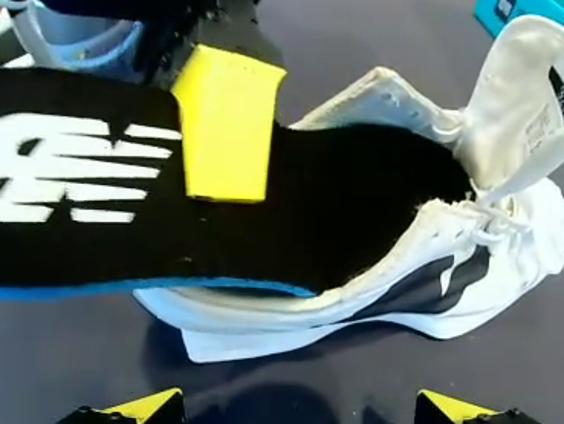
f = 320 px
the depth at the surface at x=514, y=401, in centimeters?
14.8cm
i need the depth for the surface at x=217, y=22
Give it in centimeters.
8.3cm
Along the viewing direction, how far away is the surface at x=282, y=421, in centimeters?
15.4cm
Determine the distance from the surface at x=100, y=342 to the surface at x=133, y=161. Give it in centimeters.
16.9cm
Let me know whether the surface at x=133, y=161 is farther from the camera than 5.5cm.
yep
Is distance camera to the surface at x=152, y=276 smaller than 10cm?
yep
